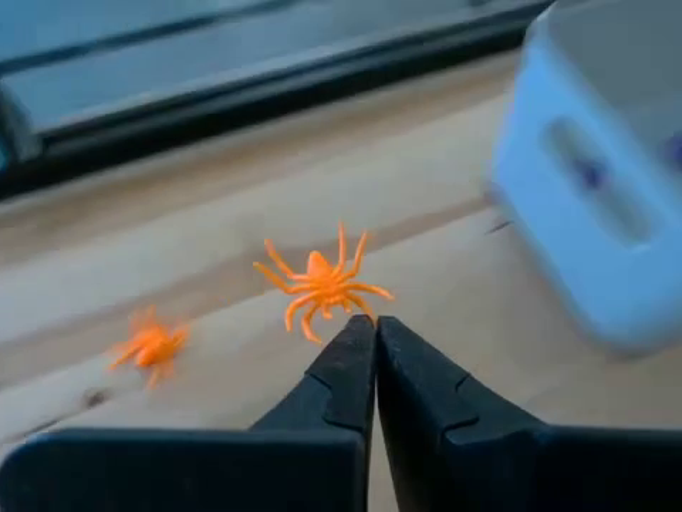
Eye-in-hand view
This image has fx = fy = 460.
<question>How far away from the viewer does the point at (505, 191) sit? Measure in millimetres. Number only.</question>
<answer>229</answer>
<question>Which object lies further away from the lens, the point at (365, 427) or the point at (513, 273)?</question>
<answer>point at (513, 273)</answer>
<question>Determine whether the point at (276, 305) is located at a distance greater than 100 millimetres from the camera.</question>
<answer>Yep</answer>
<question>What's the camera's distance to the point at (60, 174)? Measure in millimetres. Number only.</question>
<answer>224</answer>
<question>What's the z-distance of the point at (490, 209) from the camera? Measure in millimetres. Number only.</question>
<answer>236</answer>
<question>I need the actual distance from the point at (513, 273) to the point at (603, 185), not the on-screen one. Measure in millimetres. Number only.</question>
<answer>59</answer>
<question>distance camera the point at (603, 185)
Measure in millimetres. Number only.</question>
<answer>176</answer>
